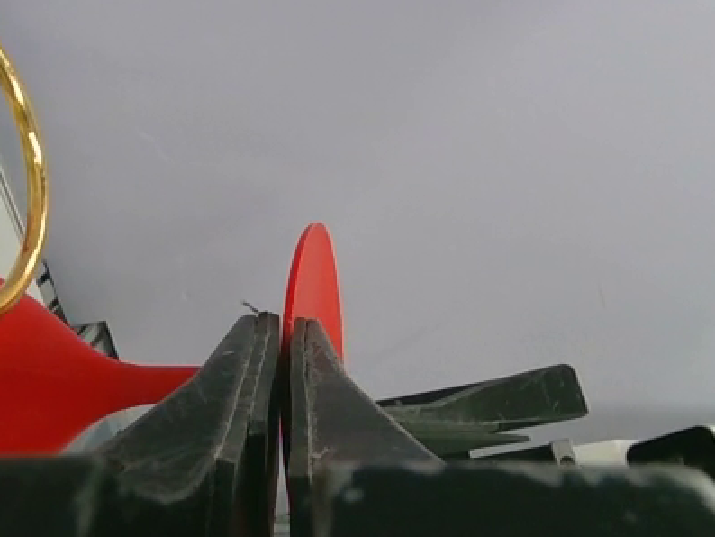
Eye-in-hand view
[INFO] point (321,292) z distance from camera: 17.0 centimeters
[INFO] point (164,123) range from camera: 66.2 centimeters
[INFO] distance between point (164,123) and point (321,292): 54.2 centimeters
[INFO] point (541,127) camera range: 66.9 centimeters
[INFO] real distance point (226,498) to point (625,254): 73.4 centimeters
[INFO] sensor-to-point (562,312) distance: 77.3 centimeters
[INFO] closest between point (352,435) and point (625,254): point (352,435)
